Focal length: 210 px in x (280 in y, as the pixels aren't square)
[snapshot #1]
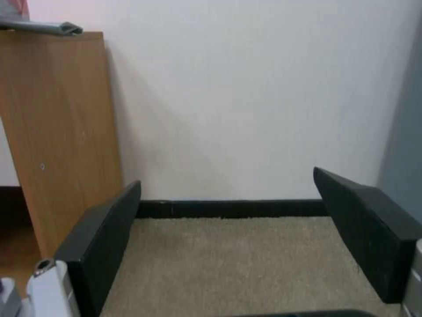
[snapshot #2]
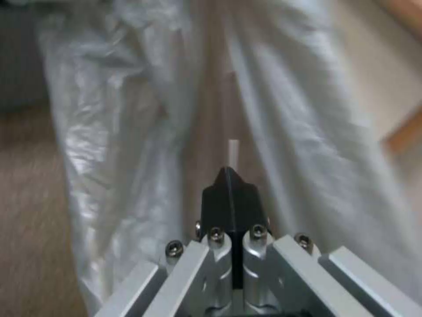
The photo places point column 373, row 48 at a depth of 222 millimeters.
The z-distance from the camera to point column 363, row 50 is 230 millimeters.
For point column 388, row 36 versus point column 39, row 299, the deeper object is point column 39, row 299.
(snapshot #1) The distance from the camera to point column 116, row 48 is 578 millimeters.
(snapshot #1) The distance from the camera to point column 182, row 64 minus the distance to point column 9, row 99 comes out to 298 millimeters.
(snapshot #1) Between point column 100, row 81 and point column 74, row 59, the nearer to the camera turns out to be point column 74, row 59.
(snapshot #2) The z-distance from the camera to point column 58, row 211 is 385 millimeters.
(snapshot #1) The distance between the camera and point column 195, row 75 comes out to 605 millimeters.
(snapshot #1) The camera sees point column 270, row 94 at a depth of 624 millimeters.
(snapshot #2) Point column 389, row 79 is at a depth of 216 millimeters.
